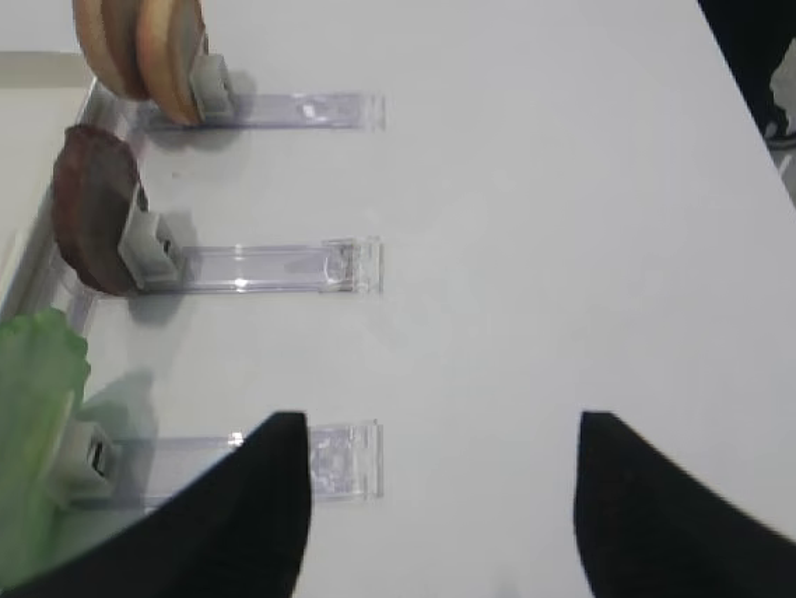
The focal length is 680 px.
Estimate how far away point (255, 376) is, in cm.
36.9
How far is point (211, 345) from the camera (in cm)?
38.0
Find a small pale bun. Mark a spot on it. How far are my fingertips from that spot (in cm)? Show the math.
Where the fingertips would meet: at (442, 454), depth ≈ 12.2 cm
Small pale bun: at (102, 21), depth ≈ 40.0 cm
Ahead = object depth − fingertip depth = 40.0 − 12.2 = 27.8 cm
Right of the fingertips ≈ -19.8 cm
Down from the fingertips ≈ -19.5 cm
Total distance = √(ahead² + right² + down²) = √(27.8² + (-19.8)² + (-19.5)²) = 39.3 cm
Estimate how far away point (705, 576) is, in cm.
6.9
